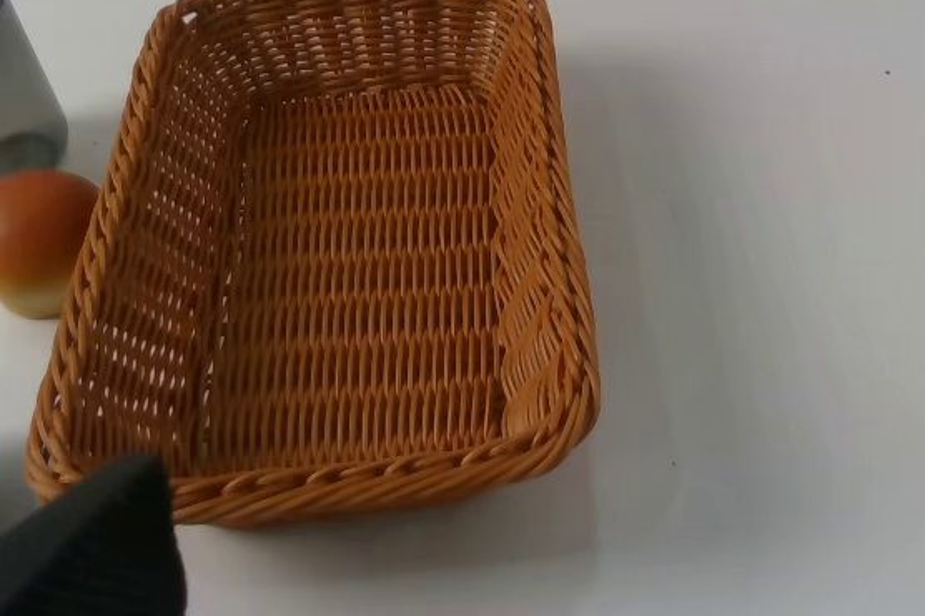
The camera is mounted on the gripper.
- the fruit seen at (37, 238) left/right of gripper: left
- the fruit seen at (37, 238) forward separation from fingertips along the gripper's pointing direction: 0.309 m
